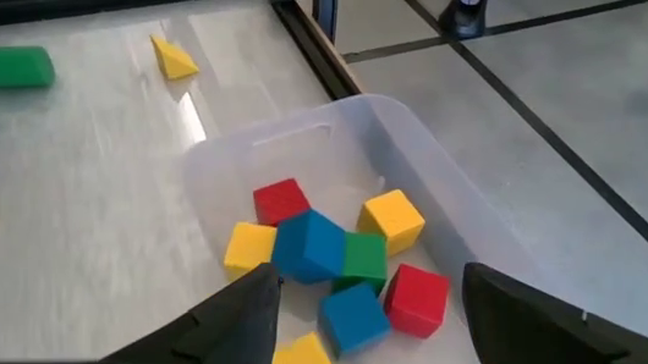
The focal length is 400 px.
What do the fingertips have to move, sideways, up/down and forward/back, to reach the yellow wedge at (x=173, y=55)?
a. right 15cm, down 7cm, forward 29cm b. left 15cm, up 7cm, forward 29cm c. left 15cm, down 7cm, forward 29cm d. right 15cm, up 7cm, forward 29cm
Answer: b. left 15cm, up 7cm, forward 29cm
What do the fingertips have to move, sideways, up/down and forward/back, to reach the green cylinder at (x=4, y=65)?
a. right 28cm, up 6cm, forward 25cm b. left 28cm, up 6cm, forward 25cm c. right 28cm, down 6cm, forward 25cm d. left 28cm, down 6cm, forward 25cm
Answer: b. left 28cm, up 6cm, forward 25cm
